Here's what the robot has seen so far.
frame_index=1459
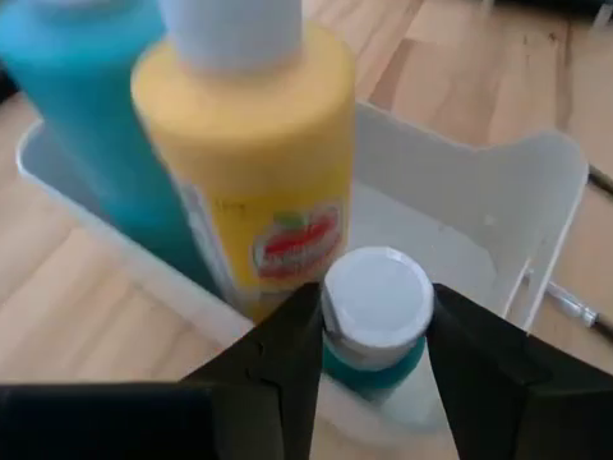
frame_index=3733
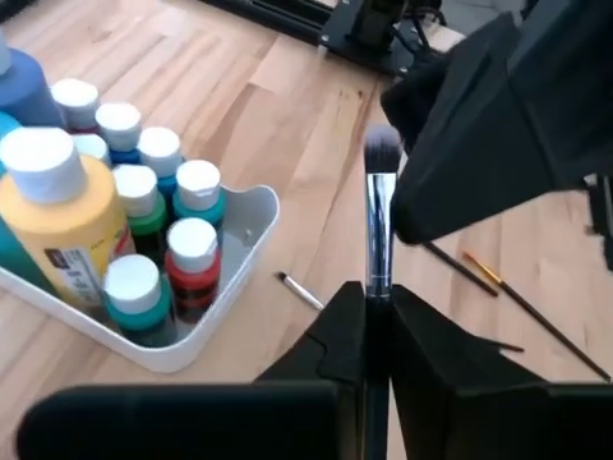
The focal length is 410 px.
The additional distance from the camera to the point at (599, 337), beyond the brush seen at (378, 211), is 11.4 inches.
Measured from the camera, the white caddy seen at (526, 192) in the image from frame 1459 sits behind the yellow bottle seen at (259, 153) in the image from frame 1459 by 3.8 inches.
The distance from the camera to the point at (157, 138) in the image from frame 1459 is 3.4 inches.
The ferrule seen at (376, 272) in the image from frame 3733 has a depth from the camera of 3.8 inches.
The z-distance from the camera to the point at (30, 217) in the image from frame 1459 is 9.9 inches.
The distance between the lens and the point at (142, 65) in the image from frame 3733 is 18.3 inches.
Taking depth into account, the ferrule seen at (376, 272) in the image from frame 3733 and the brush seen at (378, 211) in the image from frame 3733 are 0.6 inches apart.
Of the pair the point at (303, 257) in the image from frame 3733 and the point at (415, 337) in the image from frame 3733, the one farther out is the point at (303, 257) in the image from frame 3733.
